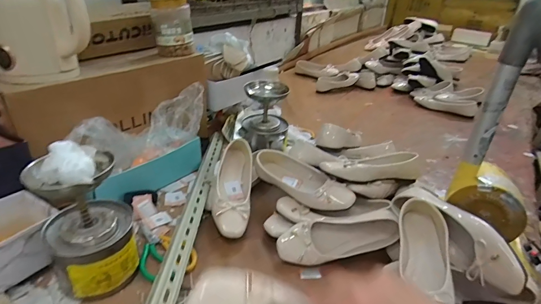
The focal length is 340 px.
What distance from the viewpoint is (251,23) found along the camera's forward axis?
1513mm

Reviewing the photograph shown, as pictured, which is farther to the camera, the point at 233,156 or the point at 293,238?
the point at 233,156

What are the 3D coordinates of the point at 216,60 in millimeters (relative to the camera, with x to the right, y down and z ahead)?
(-172, -287, 1079)

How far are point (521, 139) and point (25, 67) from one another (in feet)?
4.993

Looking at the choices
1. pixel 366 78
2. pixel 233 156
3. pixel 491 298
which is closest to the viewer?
pixel 491 298

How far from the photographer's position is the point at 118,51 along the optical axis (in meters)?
0.917

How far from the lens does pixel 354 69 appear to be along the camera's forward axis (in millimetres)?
1799

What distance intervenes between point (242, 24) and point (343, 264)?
1.123m

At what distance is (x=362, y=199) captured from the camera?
2.518ft

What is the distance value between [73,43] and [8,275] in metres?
0.438

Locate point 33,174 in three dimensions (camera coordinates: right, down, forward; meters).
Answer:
(-0.351, 0.033, 0.506)

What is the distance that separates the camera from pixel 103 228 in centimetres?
57.1

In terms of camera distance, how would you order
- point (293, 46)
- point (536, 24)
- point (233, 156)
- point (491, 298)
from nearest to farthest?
point (536, 24) → point (491, 298) → point (233, 156) → point (293, 46)

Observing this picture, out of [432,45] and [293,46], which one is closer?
[293,46]

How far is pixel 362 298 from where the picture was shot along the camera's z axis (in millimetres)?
308

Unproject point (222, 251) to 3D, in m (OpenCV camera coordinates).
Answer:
(-0.099, 0.204, 0.704)

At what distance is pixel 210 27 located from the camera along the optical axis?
54.36 inches

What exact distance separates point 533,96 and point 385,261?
1355mm

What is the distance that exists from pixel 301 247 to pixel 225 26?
102.8cm

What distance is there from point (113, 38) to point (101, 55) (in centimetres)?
5.6

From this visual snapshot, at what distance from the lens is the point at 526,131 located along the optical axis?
1332 millimetres

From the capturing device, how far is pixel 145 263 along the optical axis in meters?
0.648

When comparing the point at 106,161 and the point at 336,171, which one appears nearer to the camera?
the point at 106,161
